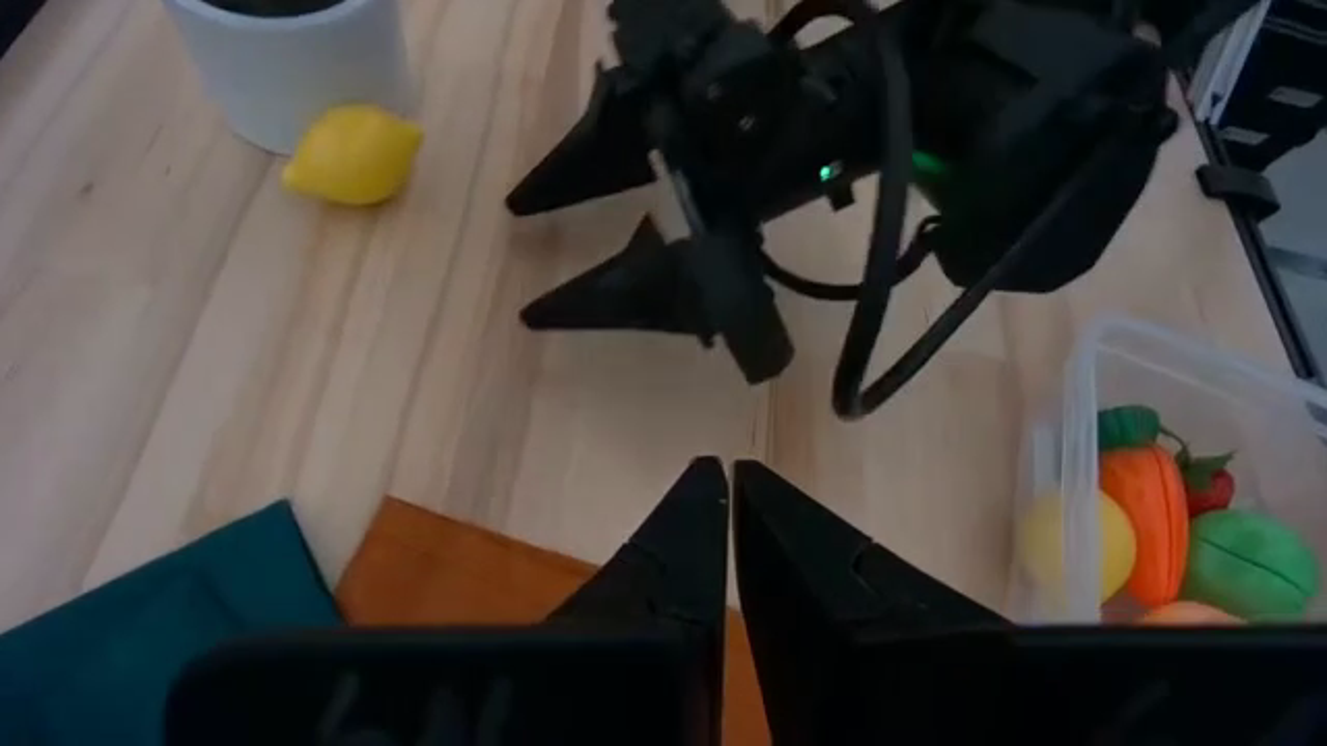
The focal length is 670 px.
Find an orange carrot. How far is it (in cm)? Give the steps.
Pixel: (1153, 496)
Edges: (1122, 407), (1172, 600)
Apparent span = √((1172 − 1122)² + (600 − 407)²) = 199 px
Actual span ≈ 8.7 cm
Depth = focal length × actual span ÷ apparent span = 670 × 8.7 ÷ 199 = 29.3 cm
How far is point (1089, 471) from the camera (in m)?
0.270
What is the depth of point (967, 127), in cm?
19.6
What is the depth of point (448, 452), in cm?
28.1
